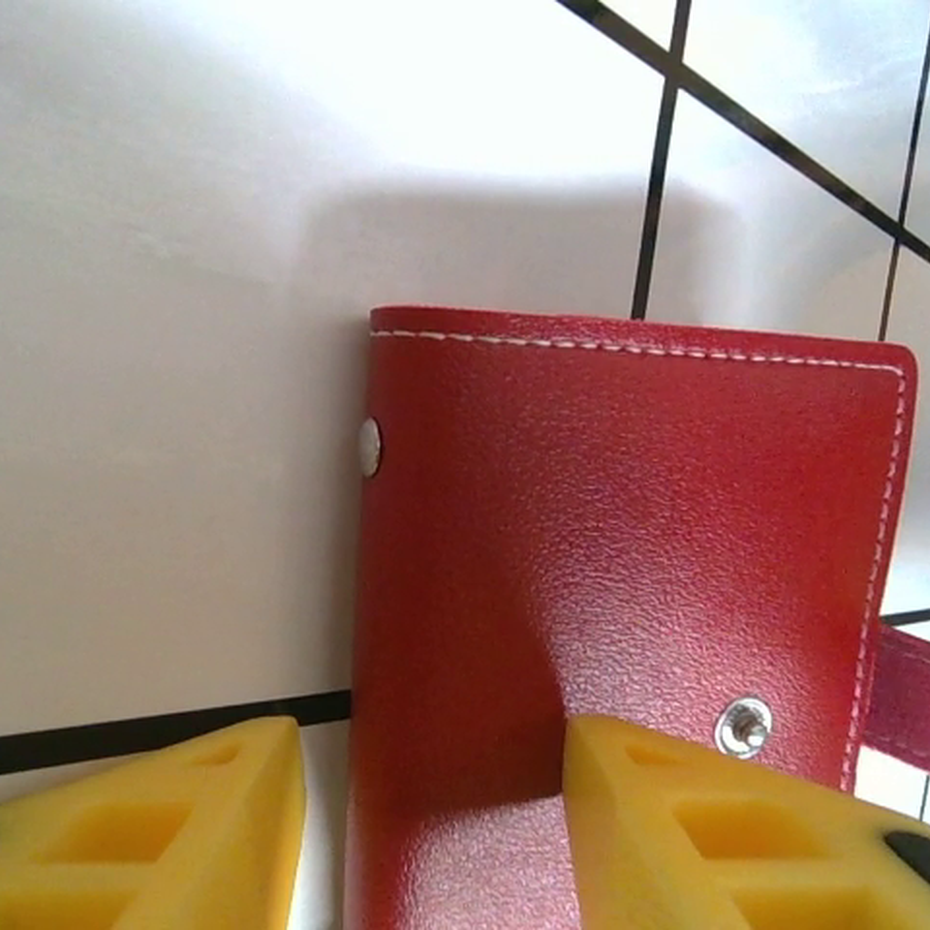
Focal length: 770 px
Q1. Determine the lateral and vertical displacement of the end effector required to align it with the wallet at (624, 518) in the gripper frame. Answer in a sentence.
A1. Move 0.023 meters right and 0.027 meters up.

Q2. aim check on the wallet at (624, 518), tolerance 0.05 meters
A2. yes

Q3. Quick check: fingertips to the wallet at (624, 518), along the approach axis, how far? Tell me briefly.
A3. Something like 0.010 meters.

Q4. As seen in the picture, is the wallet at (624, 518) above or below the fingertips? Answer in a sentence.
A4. In the picture, the wallet at (624, 518) is above the fingertips.

